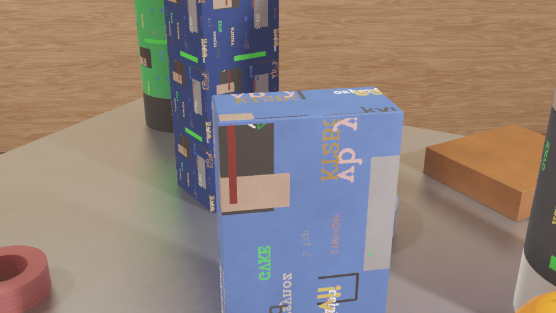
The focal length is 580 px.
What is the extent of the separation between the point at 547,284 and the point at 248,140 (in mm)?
200

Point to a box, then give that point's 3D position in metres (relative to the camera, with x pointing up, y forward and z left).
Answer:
[491,167], at (-0.010, 0.503, -0.184)

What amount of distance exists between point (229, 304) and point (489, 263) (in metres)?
0.22

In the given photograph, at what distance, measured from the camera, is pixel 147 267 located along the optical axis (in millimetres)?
414

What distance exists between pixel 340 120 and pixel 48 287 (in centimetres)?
24.2

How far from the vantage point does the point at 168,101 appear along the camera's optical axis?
0.64 meters

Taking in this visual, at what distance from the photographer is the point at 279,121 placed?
0.838ft

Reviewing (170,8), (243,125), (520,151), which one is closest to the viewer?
(243,125)

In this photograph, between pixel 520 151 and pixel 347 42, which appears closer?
pixel 520 151

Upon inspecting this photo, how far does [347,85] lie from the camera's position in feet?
9.64

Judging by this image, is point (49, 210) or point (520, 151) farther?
point (520, 151)

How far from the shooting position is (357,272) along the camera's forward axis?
0.970 feet

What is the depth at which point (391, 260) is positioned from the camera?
42.2 centimetres

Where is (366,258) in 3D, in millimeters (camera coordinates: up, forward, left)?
(-51, 293, -44)

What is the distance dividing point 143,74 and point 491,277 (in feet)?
1.39

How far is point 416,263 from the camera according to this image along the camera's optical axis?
0.42 metres

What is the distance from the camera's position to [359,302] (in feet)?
1.00

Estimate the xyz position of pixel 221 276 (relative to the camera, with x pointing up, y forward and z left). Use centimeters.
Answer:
(-6.5, 31.4, 3.1)
